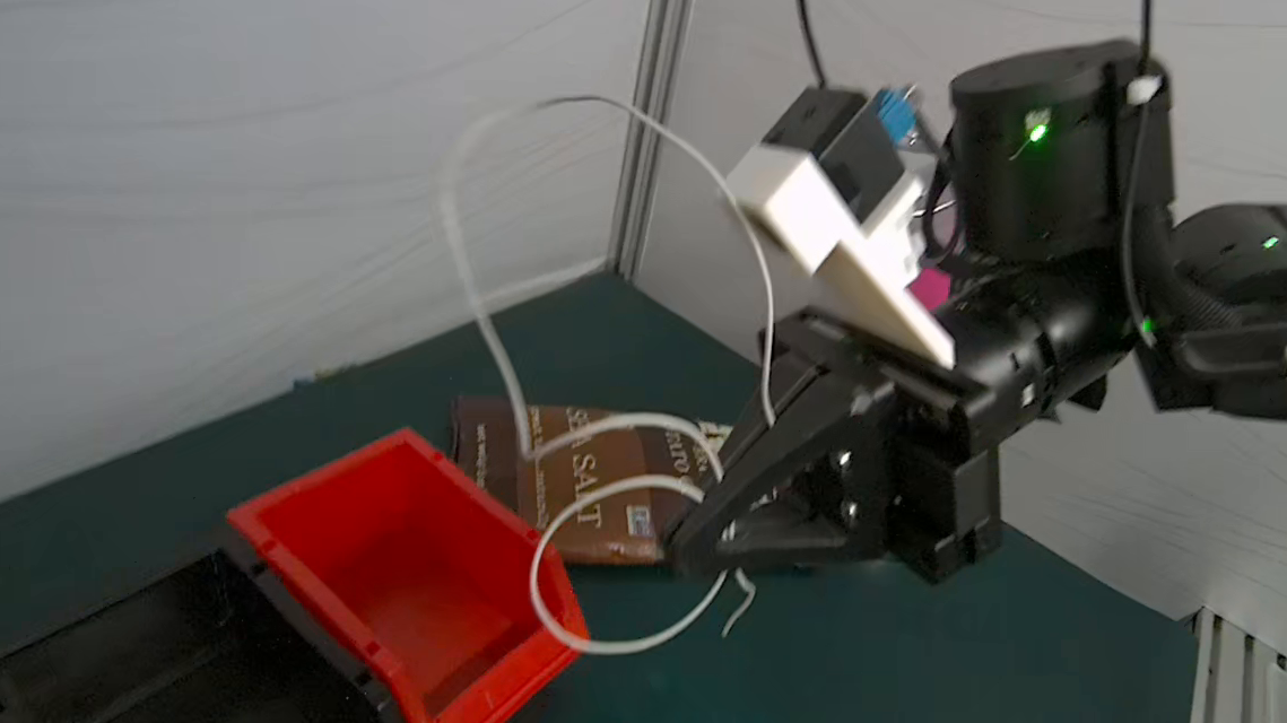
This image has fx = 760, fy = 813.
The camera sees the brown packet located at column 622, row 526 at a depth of 22.6 inches.
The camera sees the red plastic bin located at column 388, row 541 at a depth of 20.8 inches.
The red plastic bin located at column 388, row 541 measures 4.7 inches across.
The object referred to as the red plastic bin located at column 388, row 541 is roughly 7.1 inches long.
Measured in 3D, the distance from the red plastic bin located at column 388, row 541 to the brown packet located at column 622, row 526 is 6.4 inches.
